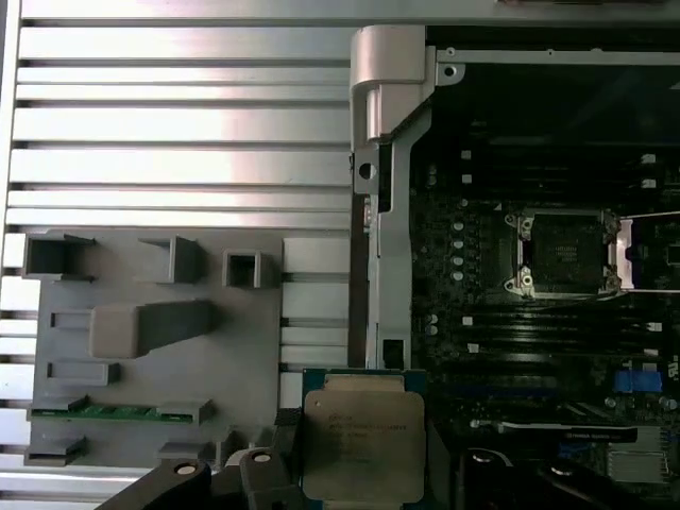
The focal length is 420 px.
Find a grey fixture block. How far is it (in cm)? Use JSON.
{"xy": [125, 329], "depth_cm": 23.1}
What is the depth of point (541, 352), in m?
0.345
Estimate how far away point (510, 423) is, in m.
0.278
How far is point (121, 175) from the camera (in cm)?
39.0
